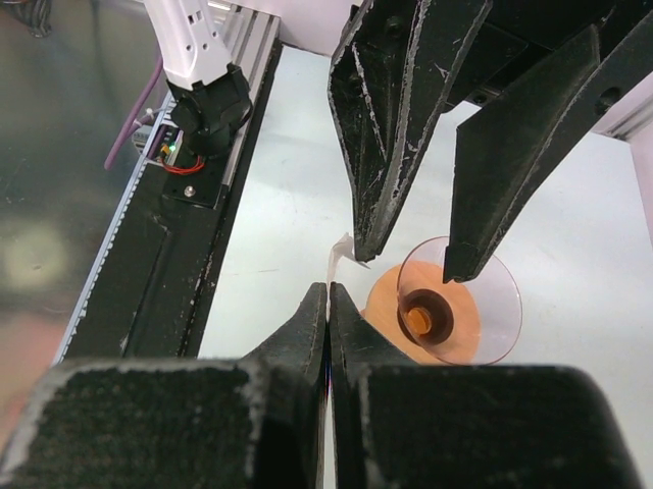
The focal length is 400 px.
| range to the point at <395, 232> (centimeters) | 59.3 |
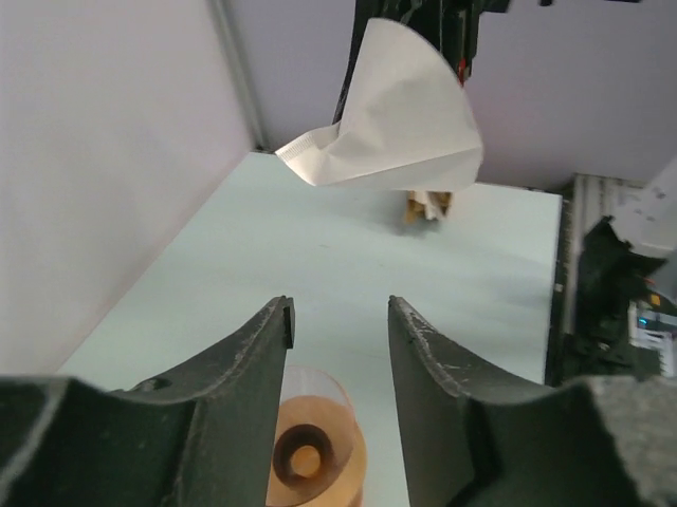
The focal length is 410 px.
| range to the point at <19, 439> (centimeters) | 3.2 |
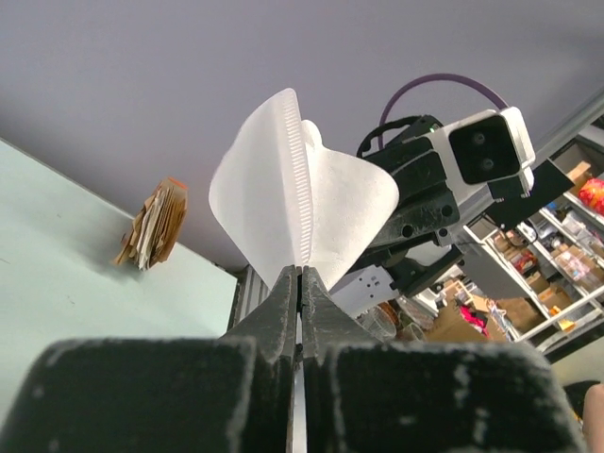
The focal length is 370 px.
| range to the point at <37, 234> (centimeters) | 61.9 |
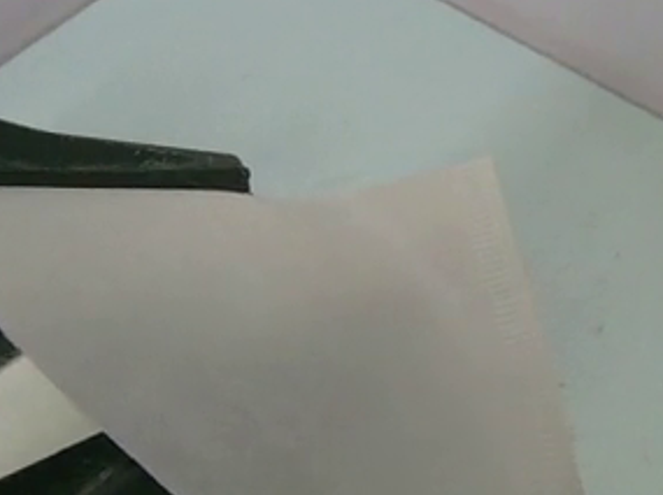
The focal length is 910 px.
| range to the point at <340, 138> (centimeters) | 71.7 |
